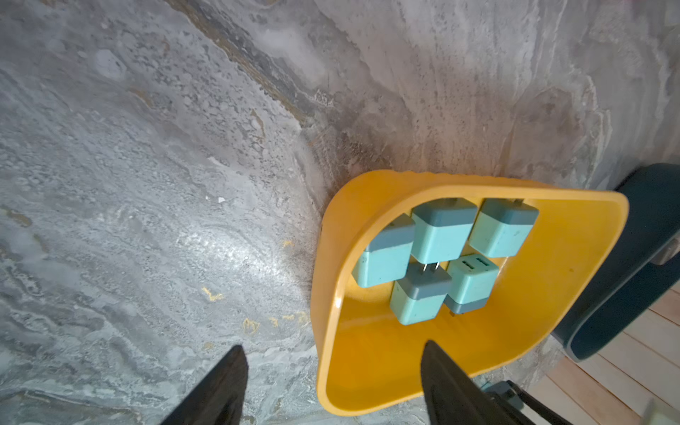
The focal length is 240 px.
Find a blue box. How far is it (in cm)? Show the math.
Pixel: (381, 266)
Opposite edges: (366, 287), (413, 222)
Span in pixels = √((413 − 366)² + (287 − 222)²) = 80 px
Real span ≈ 5.4 cm
Distance from the camera = focal length × real span / span in pixels = 240 × 5.4 / 80 = 16.2 cm
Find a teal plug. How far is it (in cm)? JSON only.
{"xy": [419, 291], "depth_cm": 19.2}
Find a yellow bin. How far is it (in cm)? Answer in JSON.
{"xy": [369, 349], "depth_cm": 20.3}
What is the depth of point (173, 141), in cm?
12.0
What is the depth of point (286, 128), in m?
0.135
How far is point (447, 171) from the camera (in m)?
0.187
